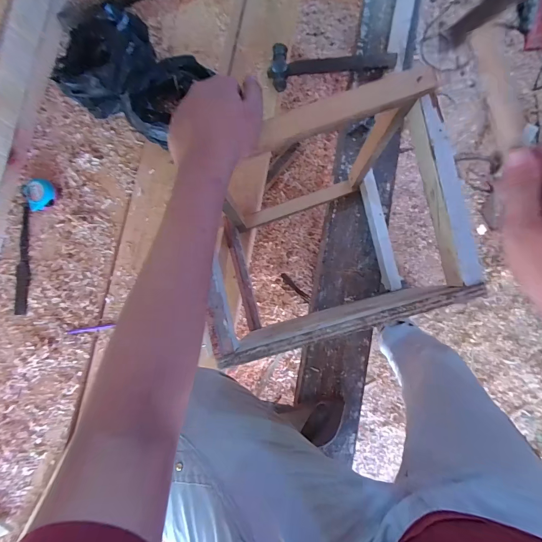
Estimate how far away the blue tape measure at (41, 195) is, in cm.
67.4
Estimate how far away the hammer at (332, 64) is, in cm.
72.1
